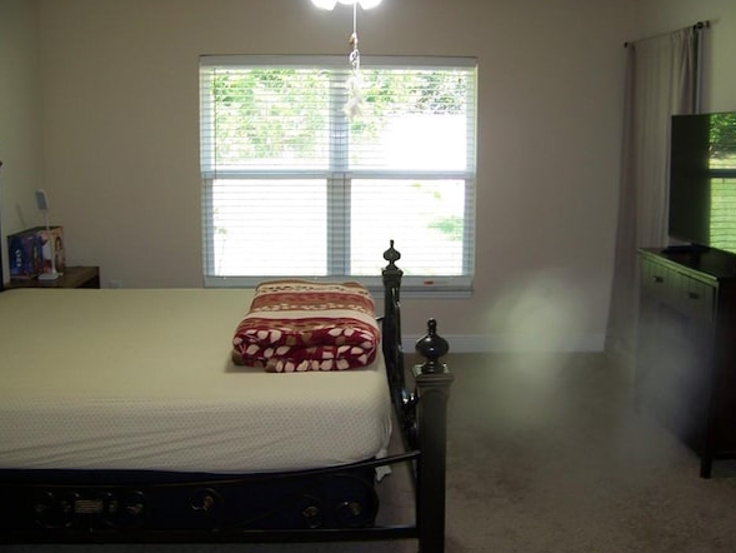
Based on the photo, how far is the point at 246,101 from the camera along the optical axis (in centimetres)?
526

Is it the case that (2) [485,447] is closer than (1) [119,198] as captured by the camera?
Yes

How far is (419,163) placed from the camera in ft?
17.7

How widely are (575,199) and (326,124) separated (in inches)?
66.7

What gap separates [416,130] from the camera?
536 cm

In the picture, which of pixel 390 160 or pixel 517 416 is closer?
pixel 517 416

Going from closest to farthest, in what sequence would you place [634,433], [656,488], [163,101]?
[656,488]
[634,433]
[163,101]

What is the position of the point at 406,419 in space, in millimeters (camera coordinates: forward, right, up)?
(2850, 132, -487)

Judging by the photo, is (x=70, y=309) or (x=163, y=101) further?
(x=163, y=101)

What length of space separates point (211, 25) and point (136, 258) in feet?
5.08

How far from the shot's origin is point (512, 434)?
13.3 ft

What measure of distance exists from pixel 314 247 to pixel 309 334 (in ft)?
9.04

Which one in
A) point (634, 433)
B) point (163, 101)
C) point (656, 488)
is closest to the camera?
point (656, 488)

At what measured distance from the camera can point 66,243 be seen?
5363mm

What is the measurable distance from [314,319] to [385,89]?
280 cm

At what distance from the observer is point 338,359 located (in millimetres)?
2686

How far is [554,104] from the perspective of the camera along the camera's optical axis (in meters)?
5.36

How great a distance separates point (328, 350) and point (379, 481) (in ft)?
3.11

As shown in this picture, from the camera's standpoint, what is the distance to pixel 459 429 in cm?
412

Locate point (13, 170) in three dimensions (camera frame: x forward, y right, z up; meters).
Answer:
(4.74, -2.02, 0.60)

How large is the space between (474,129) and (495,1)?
797 mm

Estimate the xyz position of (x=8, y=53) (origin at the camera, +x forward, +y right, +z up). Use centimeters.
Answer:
(465, -201, 125)

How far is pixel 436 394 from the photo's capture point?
2378 millimetres
